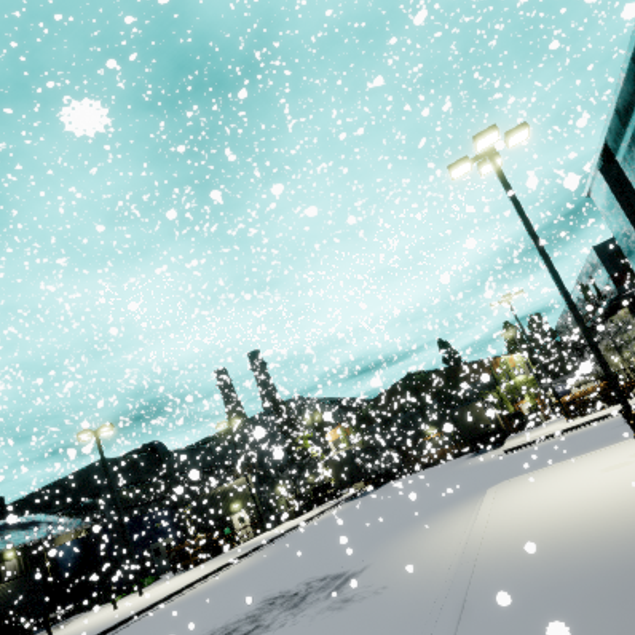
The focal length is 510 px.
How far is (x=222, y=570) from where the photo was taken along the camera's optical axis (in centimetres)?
2629

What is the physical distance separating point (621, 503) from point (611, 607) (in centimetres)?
502

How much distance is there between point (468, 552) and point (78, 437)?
2609 centimetres

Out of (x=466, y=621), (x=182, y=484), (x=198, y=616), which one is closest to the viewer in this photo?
(x=466, y=621)

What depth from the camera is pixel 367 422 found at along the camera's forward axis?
6075cm

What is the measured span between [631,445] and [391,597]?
10636 millimetres

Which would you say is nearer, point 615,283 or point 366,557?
point 366,557

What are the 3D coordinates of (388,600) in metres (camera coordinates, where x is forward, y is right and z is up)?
(9.99, 1.42, -5.80)

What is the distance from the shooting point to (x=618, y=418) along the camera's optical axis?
96.3 feet

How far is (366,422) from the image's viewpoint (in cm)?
6077

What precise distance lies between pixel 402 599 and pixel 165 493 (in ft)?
128

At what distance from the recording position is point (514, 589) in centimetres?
733

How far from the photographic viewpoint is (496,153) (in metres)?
17.1

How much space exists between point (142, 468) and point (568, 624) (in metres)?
42.6

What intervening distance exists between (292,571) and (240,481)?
26307 millimetres

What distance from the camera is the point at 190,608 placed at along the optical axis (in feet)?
59.0

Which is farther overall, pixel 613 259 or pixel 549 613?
pixel 613 259

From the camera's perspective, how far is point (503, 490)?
1697 cm

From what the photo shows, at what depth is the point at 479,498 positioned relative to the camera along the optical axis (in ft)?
62.4

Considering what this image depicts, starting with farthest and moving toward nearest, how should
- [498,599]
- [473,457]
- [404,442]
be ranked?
[404,442] > [473,457] > [498,599]

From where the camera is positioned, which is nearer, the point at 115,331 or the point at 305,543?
the point at 115,331

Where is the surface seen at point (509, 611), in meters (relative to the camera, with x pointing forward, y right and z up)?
(6.57, 2.51, -3.90)

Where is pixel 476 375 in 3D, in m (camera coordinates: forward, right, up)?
(56.82, 17.10, -6.73)
